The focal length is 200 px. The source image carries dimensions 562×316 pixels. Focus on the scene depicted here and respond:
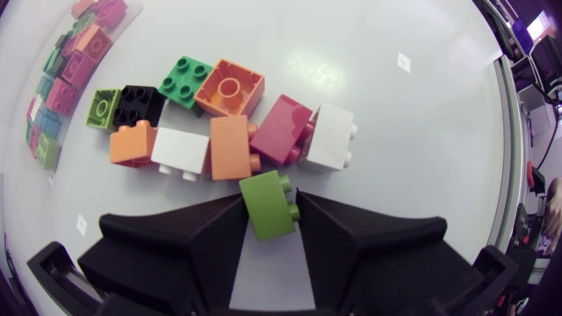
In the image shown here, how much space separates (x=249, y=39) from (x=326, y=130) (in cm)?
10.2

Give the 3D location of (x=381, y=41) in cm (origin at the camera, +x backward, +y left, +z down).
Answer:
(-15.0, -10.3, -9.6)

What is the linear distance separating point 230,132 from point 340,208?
62mm

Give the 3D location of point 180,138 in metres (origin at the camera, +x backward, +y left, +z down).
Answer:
(-0.096, 0.048, -0.003)

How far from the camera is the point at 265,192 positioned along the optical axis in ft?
0.301

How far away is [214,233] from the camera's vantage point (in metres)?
0.055

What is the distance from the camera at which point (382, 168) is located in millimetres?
126

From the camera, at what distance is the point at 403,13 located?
164 millimetres

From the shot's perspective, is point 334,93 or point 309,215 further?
point 334,93

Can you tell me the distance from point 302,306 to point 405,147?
141 millimetres

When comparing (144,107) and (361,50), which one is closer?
(144,107)

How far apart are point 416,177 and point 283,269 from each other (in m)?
0.121

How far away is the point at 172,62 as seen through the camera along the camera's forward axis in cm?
14.1

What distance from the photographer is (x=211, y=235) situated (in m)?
0.052

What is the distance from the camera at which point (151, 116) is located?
0.120m

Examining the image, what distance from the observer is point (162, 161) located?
9.3cm

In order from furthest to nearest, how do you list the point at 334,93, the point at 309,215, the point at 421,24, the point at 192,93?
1. the point at 421,24
2. the point at 334,93
3. the point at 192,93
4. the point at 309,215
